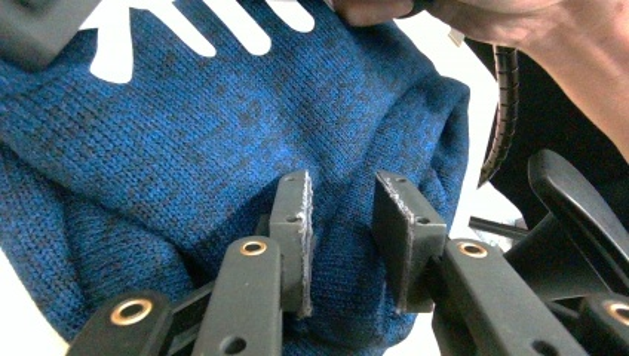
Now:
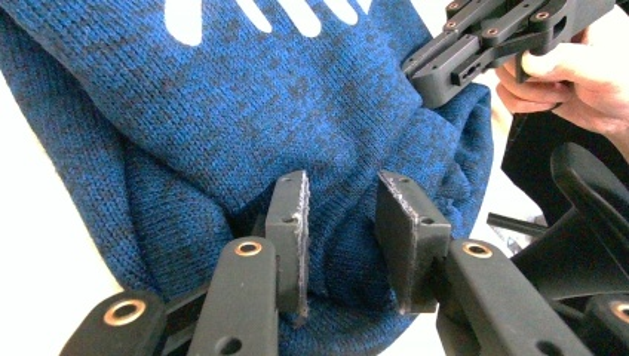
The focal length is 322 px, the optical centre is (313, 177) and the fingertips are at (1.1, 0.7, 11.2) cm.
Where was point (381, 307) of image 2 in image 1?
[350, 345]
